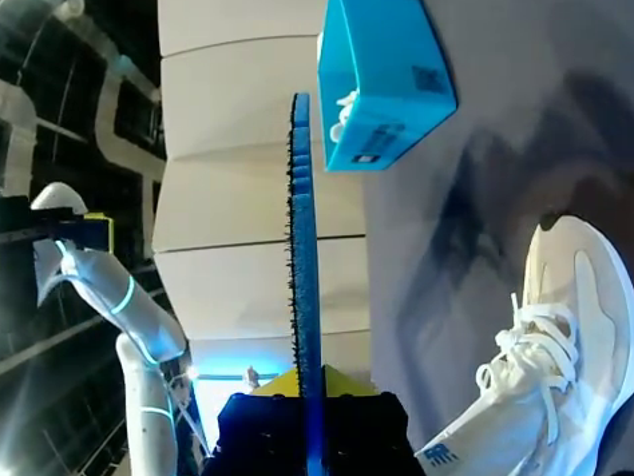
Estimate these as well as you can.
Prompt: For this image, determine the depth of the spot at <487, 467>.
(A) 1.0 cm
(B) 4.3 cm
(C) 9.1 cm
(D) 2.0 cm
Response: C

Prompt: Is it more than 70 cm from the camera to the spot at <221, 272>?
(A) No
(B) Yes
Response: B

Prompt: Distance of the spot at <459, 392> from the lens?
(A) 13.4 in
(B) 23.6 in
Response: A

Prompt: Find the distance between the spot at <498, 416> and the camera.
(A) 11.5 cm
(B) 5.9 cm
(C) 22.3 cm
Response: A

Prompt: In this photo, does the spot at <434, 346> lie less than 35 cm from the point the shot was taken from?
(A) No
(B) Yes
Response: A

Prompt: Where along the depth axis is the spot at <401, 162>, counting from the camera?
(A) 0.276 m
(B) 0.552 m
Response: B

